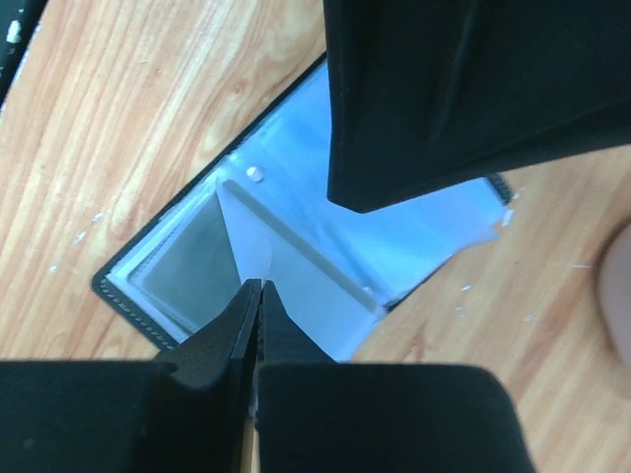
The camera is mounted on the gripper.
Which is closer to where the photo was taken from, pixel (37, 107) or pixel (348, 47)?
Answer:
pixel (348, 47)
Which is closer to where the photo was taken from, pixel (572, 179) or pixel (28, 83)?
Answer:
pixel (28, 83)
Which is closer to where the photo was taken from, pixel (318, 197) or pixel (480, 285)?
Answer:
pixel (318, 197)
Estimate depth: pixel (162, 321).
Answer:
approximately 16.9 centimeters
So how far is pixel (28, 83) from pixel (37, 107)?
Answer:
approximately 0.9 centimeters
How far is pixel (348, 47) away from pixel (480, 285)?
Answer:
approximately 15.8 centimeters
